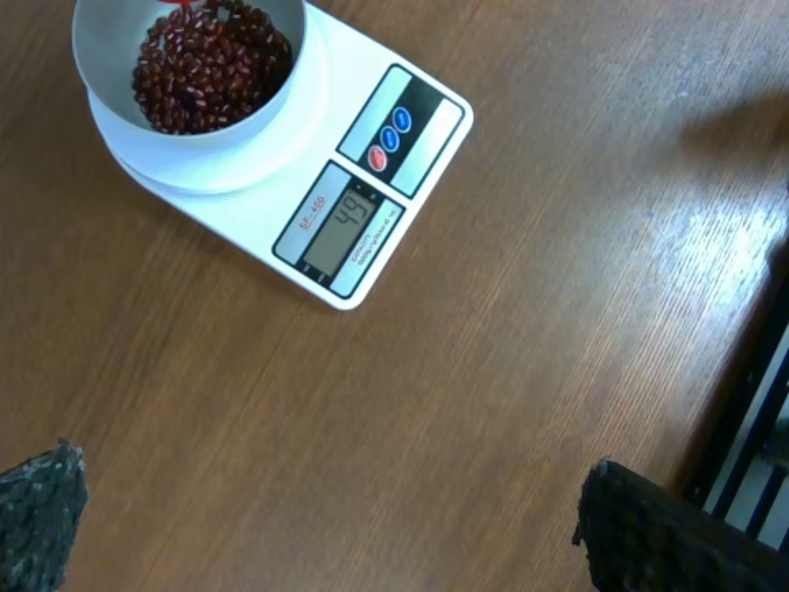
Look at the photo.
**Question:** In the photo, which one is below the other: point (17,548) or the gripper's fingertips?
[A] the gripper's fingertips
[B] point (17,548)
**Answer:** B

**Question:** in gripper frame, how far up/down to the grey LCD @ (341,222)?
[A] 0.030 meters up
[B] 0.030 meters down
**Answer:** B

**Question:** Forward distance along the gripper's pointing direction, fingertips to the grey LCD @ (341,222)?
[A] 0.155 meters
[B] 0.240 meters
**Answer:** B

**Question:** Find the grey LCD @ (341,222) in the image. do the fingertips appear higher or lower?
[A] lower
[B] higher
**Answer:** A

